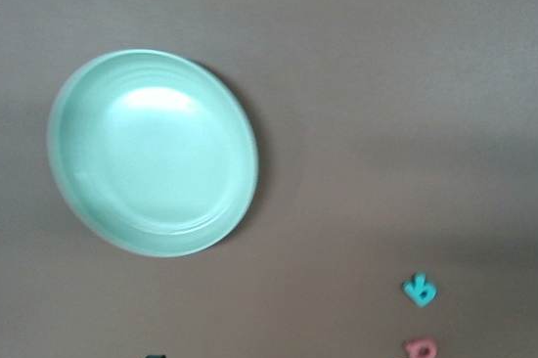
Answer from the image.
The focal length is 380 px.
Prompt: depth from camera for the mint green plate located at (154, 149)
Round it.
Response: It's 38 centimetres away.

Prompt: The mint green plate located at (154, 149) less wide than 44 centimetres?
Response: yep

